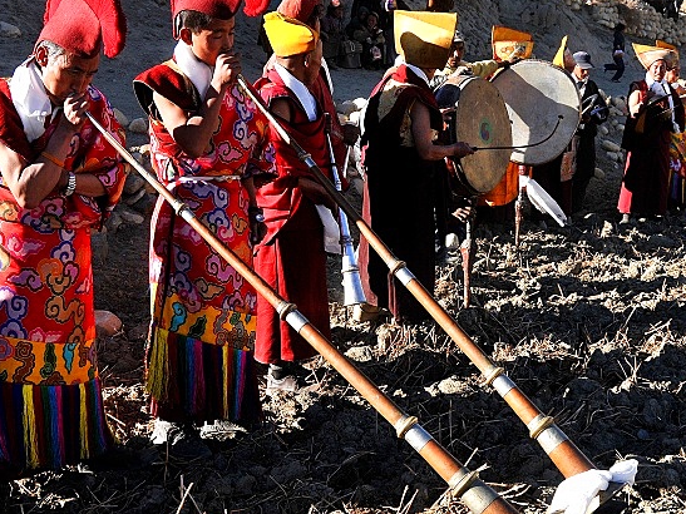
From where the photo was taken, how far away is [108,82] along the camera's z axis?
10.2m

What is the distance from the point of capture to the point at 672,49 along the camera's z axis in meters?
7.86

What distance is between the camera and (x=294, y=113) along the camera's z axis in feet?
13.3

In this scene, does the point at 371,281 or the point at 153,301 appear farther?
the point at 371,281

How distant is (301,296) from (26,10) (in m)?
8.96

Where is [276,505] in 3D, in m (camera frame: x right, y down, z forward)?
(-0.23, 0.88, 3.27)

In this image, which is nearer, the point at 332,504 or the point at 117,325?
the point at 332,504

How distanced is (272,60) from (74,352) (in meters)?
1.56

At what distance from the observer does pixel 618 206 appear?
8.28 metres

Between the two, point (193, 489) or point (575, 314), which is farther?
point (575, 314)

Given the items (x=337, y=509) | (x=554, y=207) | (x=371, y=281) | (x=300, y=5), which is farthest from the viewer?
(x=554, y=207)

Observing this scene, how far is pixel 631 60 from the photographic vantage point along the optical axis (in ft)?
69.3

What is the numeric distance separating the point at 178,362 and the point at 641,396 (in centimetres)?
199

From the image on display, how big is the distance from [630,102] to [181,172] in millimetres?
5437

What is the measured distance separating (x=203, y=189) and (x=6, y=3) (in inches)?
368

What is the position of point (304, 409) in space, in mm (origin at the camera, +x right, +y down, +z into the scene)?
(-168, 674, 4092)

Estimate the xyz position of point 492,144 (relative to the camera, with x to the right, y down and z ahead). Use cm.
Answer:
(87, -66, 528)

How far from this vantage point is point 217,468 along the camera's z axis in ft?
11.7

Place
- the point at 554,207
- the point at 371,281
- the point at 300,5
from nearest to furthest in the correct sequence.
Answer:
the point at 300,5 → the point at 371,281 → the point at 554,207

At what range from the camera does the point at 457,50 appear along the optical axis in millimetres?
6792

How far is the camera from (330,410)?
13.3 ft

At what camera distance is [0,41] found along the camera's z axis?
1080cm

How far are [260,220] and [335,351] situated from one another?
1794mm
